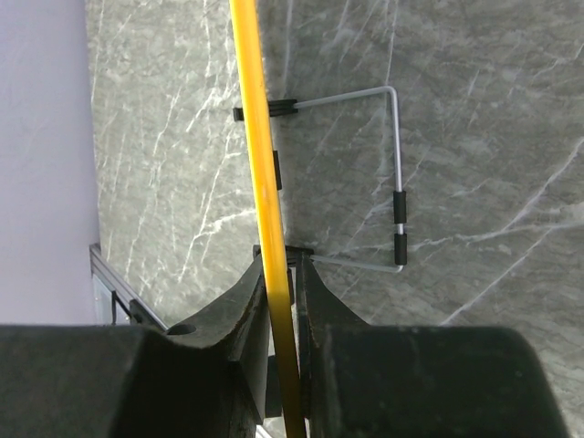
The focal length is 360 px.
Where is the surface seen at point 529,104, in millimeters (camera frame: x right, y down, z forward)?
(146, -71, 224)

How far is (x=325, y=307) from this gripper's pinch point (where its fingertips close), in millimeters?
58

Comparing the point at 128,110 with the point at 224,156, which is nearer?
the point at 224,156

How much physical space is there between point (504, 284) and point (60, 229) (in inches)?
32.03

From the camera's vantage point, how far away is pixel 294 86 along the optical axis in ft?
1.121

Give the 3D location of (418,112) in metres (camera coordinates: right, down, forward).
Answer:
(0.090, -0.079, 0.271)

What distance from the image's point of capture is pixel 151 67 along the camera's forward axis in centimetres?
49.5

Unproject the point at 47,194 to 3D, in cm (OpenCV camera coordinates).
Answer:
(-49.5, -4.4, 69.8)

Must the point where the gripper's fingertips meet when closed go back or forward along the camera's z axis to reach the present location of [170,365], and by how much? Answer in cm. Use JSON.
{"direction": "back", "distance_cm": 11.5}

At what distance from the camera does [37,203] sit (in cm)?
69.3

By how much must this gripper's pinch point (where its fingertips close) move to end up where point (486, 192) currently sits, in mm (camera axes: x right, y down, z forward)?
(138, -36, 102)

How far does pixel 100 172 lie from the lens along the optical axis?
0.692 metres

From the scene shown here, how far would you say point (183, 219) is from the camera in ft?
1.722

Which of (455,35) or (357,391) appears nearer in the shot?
(357,391)

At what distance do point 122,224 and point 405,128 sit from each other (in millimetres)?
584

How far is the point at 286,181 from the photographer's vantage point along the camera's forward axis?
37.6 centimetres

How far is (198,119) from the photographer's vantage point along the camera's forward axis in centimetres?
45.0

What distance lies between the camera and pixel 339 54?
303 millimetres

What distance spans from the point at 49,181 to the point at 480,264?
2.490 feet

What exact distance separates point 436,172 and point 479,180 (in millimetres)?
31

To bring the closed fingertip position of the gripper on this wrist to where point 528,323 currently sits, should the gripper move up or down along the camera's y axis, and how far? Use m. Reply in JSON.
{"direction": "down", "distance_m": 0.057}

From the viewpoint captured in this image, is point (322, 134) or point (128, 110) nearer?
point (322, 134)

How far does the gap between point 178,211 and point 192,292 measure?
0.129 m

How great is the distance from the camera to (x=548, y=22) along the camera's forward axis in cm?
21.0

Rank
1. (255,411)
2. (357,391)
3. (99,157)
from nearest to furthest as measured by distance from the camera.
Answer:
(357,391)
(255,411)
(99,157)

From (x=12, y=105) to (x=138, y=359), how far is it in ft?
2.502

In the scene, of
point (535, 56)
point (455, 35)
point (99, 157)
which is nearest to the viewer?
point (535, 56)
